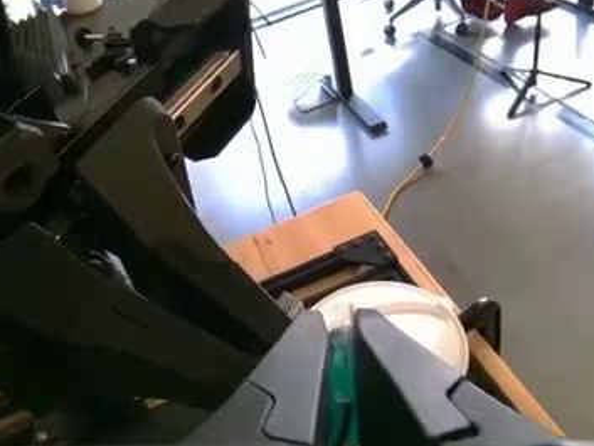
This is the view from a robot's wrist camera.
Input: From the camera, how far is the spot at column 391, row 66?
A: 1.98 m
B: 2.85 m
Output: B
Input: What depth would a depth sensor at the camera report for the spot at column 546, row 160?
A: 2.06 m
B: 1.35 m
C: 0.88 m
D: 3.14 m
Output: A
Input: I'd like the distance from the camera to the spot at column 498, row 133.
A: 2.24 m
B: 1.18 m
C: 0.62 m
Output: A
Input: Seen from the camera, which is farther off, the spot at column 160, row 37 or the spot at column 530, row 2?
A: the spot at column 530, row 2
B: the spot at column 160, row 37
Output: A
